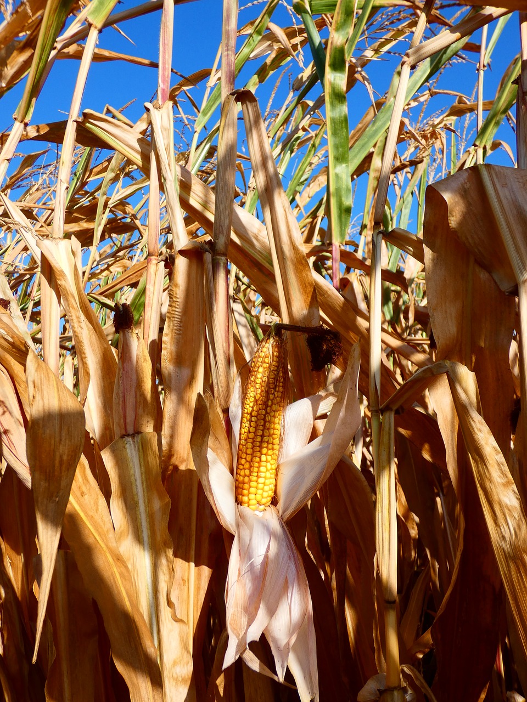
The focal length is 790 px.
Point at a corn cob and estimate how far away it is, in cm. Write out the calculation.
Pixel: (262, 424)
Endpoints: (251, 508), (272, 334)
Size in pixels = √((272 - 251)² + (508 - 334)²) = 175 px
True size ≈ 17.7 cm
Distance from the camera = focal length × true size / size in pixels = 790 × 17.7 / 175 = 79.9 cm
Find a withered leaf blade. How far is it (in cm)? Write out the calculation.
Pixel: (51, 463)
Endpoints: (34, 353), (34, 661)
Size in pixels = 661 - 353 = 308 px
True size ≈ 30.4 cm
Distance from the camera = focal length × true size / size in pixels = 790 × 30.4 / 308 = 78.0 cm
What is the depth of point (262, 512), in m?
0.797
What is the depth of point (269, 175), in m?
0.912
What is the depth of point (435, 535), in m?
1.172
